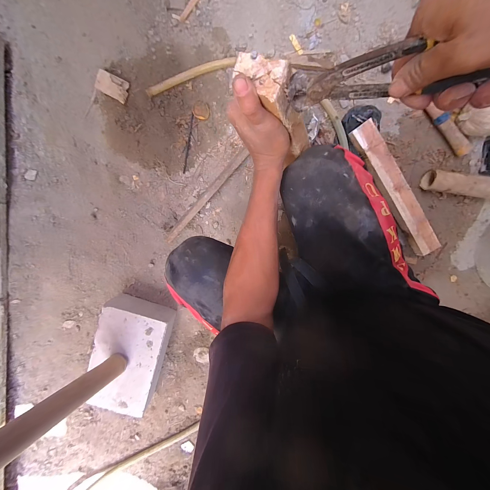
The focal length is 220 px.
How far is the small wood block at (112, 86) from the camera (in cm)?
64.4
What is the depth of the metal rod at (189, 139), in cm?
66.2
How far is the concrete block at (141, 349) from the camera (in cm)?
70.0
